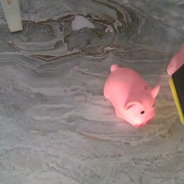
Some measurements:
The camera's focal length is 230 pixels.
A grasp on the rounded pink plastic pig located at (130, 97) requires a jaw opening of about 0.04 m.
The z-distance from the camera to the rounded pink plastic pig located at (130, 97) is 0.16 m.
